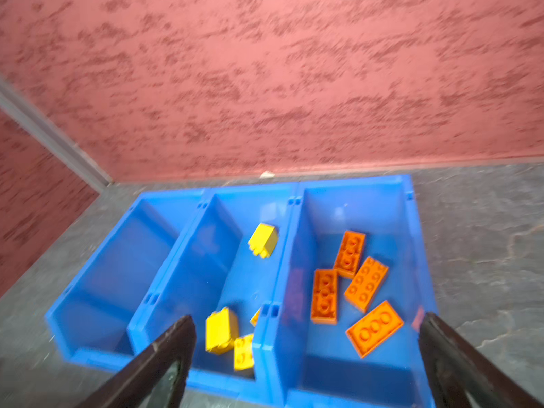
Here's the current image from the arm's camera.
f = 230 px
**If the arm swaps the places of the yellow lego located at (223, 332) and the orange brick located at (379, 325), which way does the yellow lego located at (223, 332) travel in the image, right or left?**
Right.

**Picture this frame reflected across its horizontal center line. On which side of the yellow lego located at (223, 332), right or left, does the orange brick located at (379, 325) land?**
Right.

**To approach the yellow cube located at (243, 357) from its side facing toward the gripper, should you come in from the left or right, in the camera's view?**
Right.

